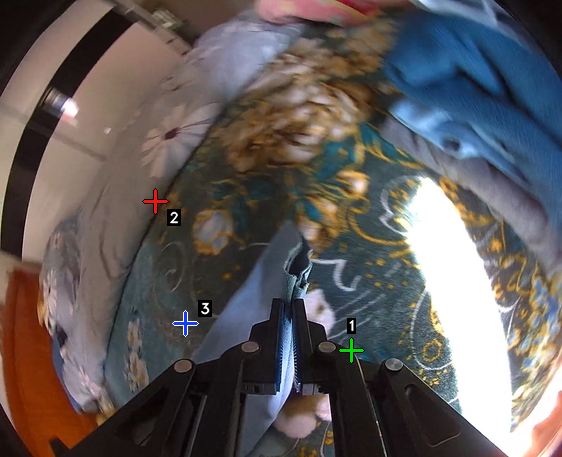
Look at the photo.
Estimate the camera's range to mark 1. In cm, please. Around 17.3 centimetres.
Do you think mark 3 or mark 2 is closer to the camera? Mark 3.
